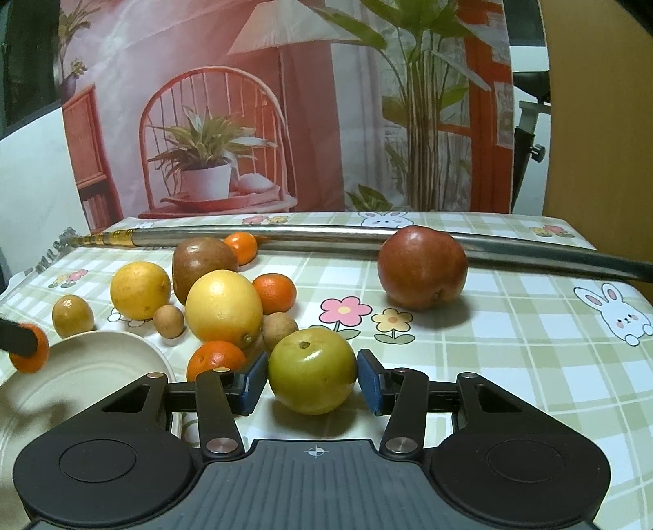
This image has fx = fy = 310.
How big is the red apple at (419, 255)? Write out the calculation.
Actual size ≈ 6.3 cm
Endpoints: (412, 225), (432, 307)
Size in the image = √((432 − 412)² + (307 − 225)²) = 84 px
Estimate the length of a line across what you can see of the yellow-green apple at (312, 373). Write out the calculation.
Actual size ≈ 4.3 cm
Endpoints: (312, 326), (312, 415)
Size in the image = 415 − 326 = 89 px
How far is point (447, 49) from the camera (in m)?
0.436
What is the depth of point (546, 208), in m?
0.430
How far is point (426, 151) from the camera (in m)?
0.566
